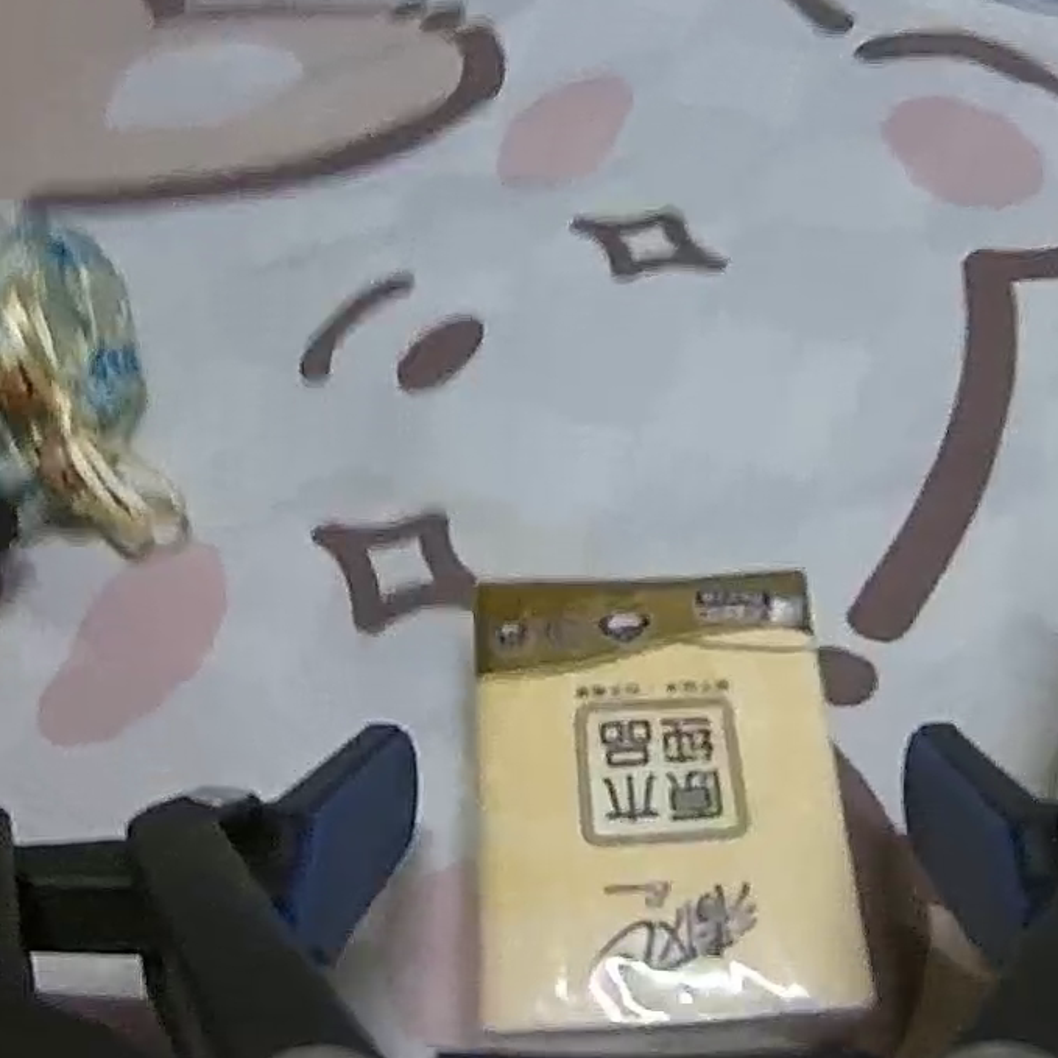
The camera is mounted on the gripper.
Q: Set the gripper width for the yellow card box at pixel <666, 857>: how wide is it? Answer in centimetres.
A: around 5 centimetres
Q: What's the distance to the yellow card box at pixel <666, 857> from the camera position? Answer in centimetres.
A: around 15 centimetres
